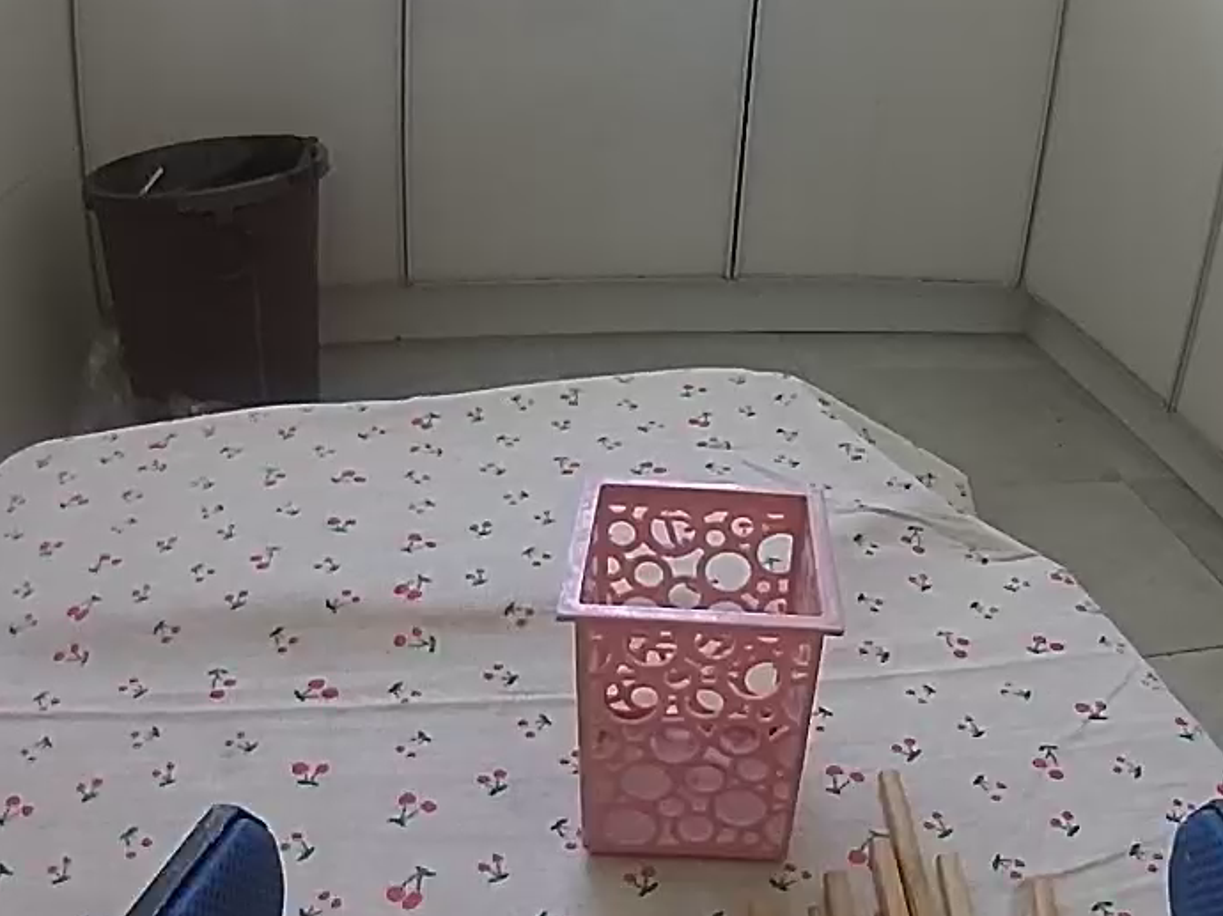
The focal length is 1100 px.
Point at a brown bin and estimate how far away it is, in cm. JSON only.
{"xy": [213, 263], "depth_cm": 92.9}
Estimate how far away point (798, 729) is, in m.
0.320
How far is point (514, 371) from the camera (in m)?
1.285
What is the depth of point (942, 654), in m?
0.456
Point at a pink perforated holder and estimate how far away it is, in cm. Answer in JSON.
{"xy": [704, 670], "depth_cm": 31.0}
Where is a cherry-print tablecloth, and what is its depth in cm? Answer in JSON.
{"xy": [169, 776], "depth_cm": 35.2}
